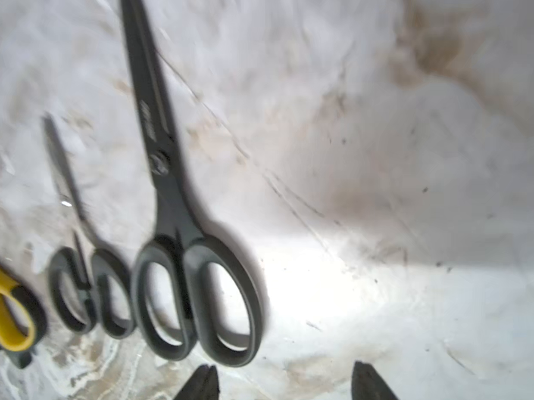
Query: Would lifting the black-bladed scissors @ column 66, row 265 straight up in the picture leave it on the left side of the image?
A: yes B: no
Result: A
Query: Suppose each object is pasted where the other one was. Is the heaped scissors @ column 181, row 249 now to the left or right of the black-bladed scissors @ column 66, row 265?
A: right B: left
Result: B
